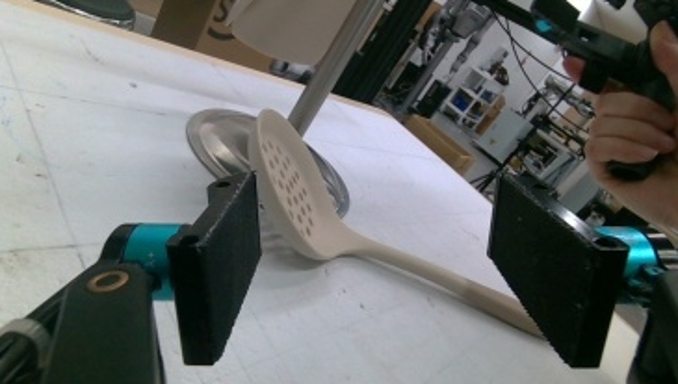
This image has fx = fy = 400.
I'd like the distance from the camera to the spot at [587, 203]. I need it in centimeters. 307.9 cm
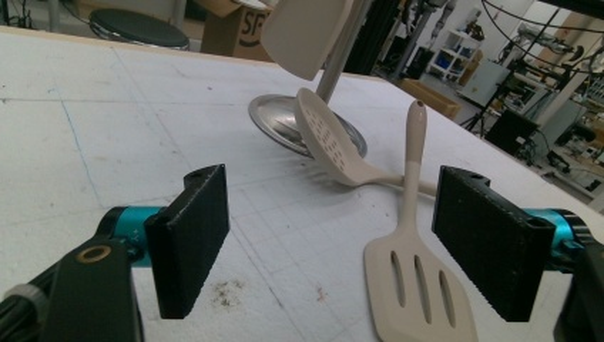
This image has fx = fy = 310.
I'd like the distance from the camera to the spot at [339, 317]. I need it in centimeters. 17.5 cm
